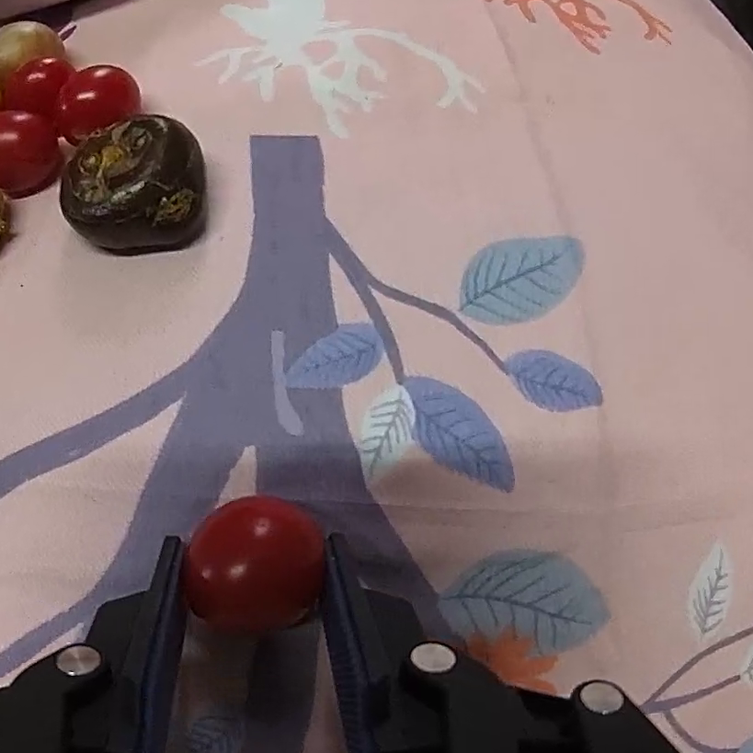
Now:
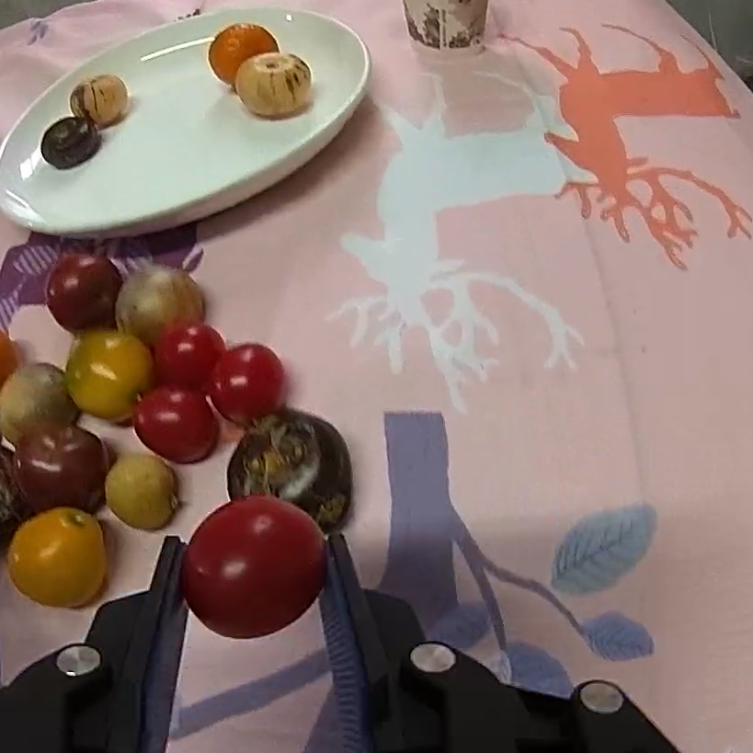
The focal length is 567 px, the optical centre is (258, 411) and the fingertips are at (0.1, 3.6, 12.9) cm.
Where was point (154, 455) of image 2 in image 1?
out of view
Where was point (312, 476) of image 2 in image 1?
[155, 168]
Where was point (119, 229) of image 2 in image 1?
out of view
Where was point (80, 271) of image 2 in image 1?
out of view
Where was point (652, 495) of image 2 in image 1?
[573, 226]
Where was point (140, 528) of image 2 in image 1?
out of view
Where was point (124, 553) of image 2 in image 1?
out of view
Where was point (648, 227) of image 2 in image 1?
[557, 16]
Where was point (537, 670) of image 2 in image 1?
[450, 412]
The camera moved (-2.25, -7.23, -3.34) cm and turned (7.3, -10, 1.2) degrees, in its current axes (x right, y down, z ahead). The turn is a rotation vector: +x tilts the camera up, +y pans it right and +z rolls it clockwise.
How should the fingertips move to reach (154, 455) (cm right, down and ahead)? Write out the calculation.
Match in image 1: out of view, so can't triangulate
Estimated depth ≈ 23.8 cm
Right of the camera = (x - centre x) × depth / focal length = (154 - 258) × 23.8 / 567 = -4.4 cm
Down from the camera = (y - centre y) × depth / focal length = (455 - 411) × 23.8 / 567 = 1.8 cm
From the fingertips = (right, down, depth) - fingertips = (-4.4, 1.8, 23.8) - (0.1, 3.6, 12.9) = (-4.5, -1.8, 10.9) cm
If I closed now, would that point be between the fingertips? no
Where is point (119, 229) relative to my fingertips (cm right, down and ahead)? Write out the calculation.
Match in image 1: out of view, so can't triangulate
Estimated depth ≈ 27.3 cm
Right of the camera ≈ -7.1 cm
Down from the camera ≈ -9.3 cm
From the fingertips = (right, down, depth) - fingertips = (-7.1, -9.3, 27.3) - (0.1, 3.6, 12.9) = (-7.2, -12.9, 14.4) cm
If I closed now, would that point be between the fingertips? no
